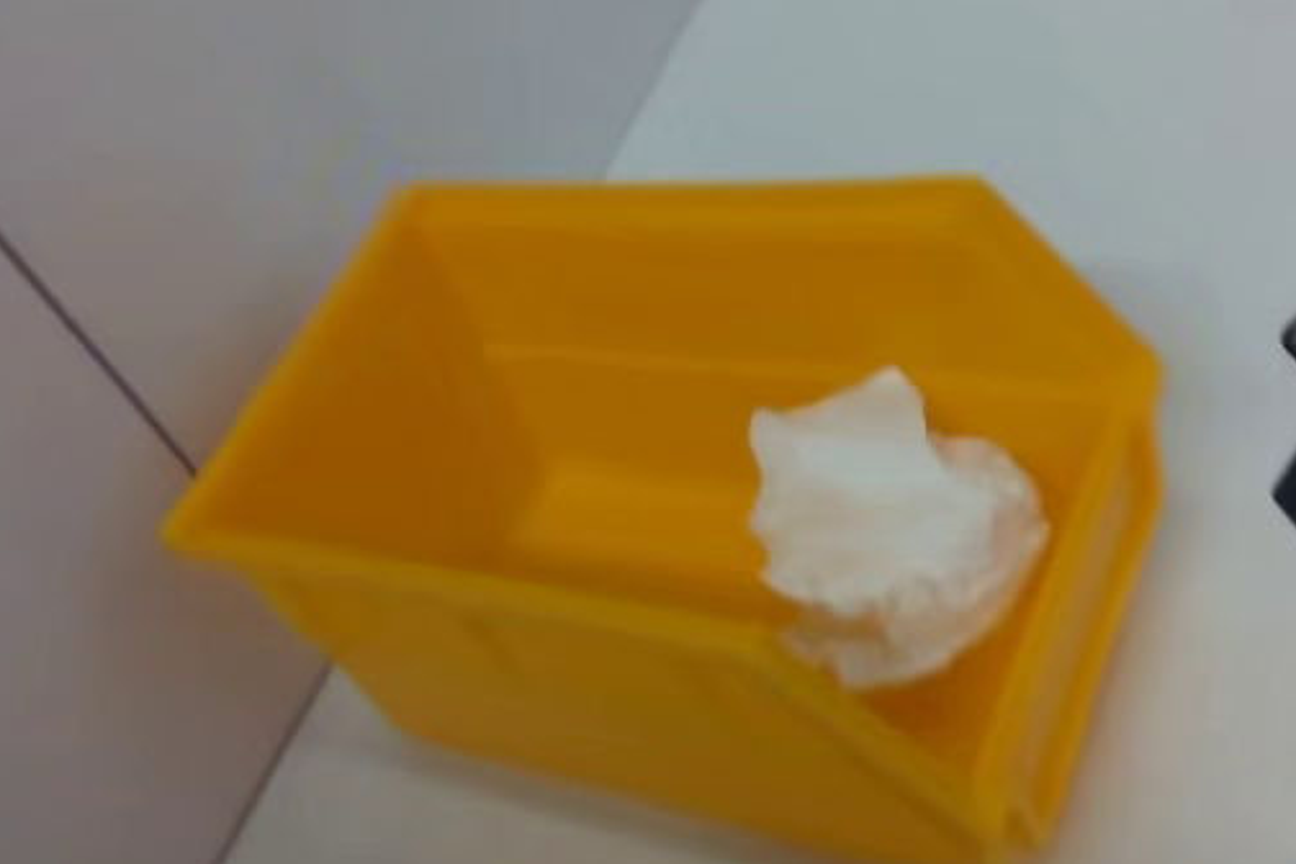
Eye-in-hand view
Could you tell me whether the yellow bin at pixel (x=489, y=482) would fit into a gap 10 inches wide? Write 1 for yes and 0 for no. 1
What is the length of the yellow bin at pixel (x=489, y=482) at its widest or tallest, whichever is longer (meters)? approx. 0.235 meters
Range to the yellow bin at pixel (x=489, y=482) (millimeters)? approx. 517 millimeters
